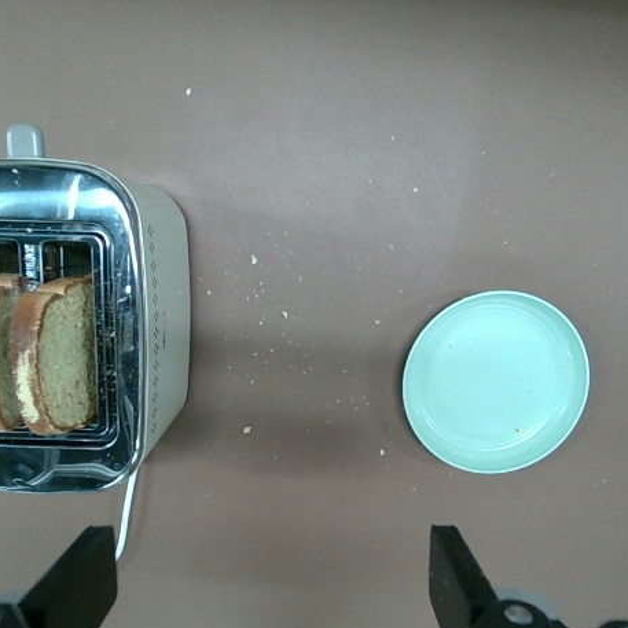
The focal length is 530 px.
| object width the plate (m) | 0.200 |
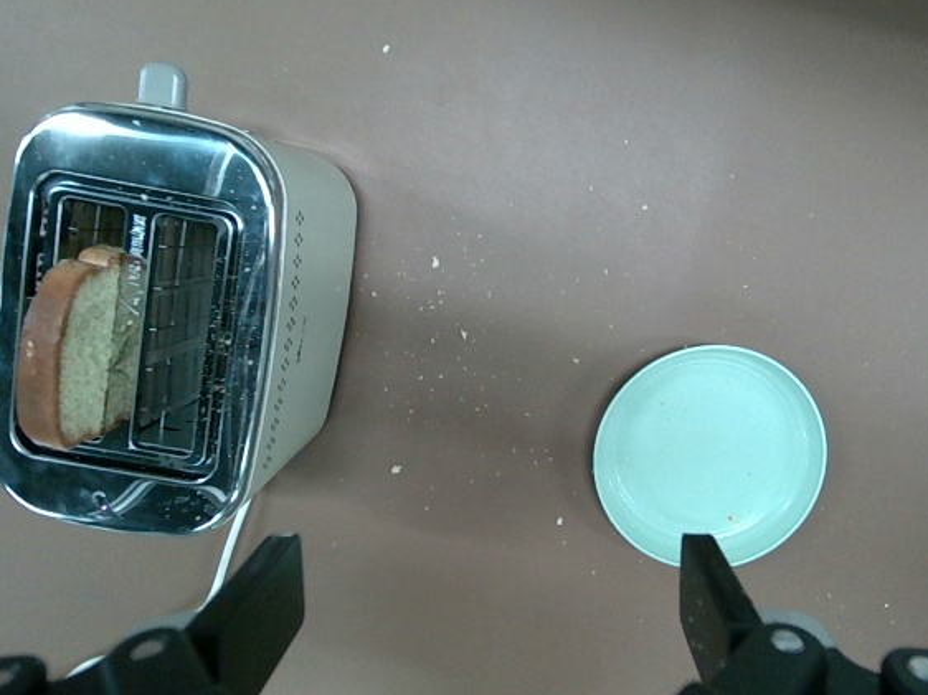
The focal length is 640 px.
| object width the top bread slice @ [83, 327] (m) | 0.064 |
